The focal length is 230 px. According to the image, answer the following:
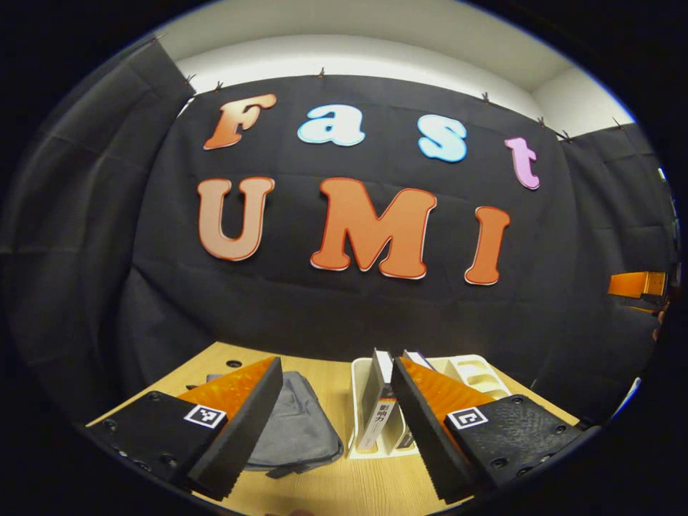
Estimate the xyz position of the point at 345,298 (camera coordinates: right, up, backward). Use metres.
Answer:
(0.004, -0.154, -0.756)

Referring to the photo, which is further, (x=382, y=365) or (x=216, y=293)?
(x=216, y=293)

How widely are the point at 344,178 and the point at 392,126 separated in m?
0.31

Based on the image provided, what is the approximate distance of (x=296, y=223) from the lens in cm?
72.5

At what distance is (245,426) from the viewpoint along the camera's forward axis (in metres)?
0.06

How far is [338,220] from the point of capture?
720 mm

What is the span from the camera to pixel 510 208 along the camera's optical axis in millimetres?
724

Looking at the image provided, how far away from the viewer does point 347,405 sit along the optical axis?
0.51 meters

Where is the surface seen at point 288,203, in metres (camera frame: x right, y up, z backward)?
(-0.182, 0.205, -0.718)

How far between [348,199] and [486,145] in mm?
656

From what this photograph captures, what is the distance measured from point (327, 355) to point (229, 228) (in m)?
0.64

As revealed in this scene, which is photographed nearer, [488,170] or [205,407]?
[205,407]

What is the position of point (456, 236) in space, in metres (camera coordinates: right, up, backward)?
(0.397, 0.089, -0.740)

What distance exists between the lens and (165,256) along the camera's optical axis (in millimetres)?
745

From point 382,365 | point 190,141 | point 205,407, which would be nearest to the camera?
point 205,407

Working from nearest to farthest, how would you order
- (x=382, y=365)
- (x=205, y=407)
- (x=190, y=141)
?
(x=205, y=407) → (x=382, y=365) → (x=190, y=141)

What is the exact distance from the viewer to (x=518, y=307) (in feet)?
2.51

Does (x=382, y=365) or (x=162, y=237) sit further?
(x=162, y=237)

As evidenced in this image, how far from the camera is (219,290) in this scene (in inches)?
29.92

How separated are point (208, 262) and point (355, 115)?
32.78 inches

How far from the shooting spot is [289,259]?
0.74 metres

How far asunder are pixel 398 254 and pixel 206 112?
3.542 ft

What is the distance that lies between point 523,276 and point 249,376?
104.3 centimetres
